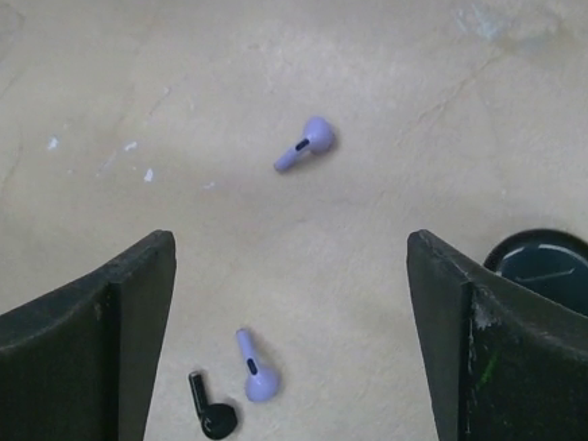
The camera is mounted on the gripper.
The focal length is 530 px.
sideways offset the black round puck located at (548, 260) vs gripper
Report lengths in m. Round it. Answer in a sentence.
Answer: For the fingers to line up with the black round puck located at (548, 260), the hand should shift 0.10 m right.
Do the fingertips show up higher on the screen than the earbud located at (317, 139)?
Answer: No.
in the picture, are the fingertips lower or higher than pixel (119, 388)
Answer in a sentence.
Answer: In the picture, the fingertips appear higher than pixel (119, 388).
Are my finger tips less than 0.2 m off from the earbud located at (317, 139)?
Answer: yes
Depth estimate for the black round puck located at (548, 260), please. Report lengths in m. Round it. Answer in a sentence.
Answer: Along the camera's viewing axis, the black round puck located at (548, 260) is 0.20 m out.
